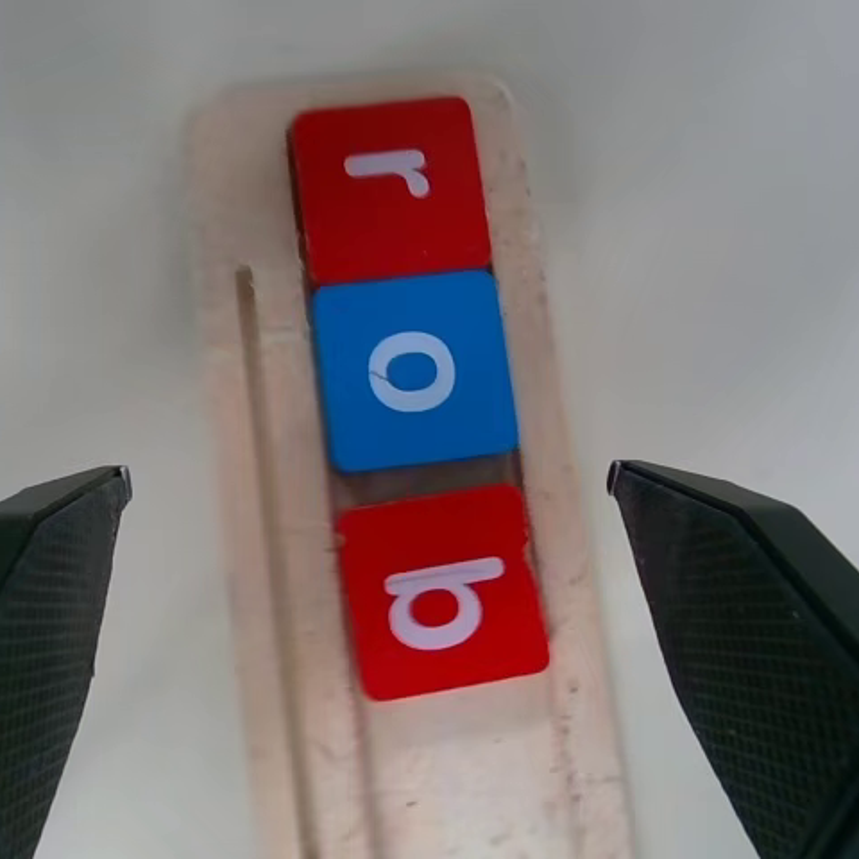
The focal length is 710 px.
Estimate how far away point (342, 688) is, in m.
0.12
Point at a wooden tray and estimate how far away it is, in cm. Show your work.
Pixel: (249, 213)
Edge pixels: (221, 497), (571, 456)
Size in pixels = sqrt((571 - 221)^2 + (497 - 456)^2) = 352 px
True size ≈ 6.1 cm
Depth = focal length * true size / size in pixels = 710 * 6.1 / 352 = 12.3 cm
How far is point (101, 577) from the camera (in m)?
0.09
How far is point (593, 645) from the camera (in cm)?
11.7
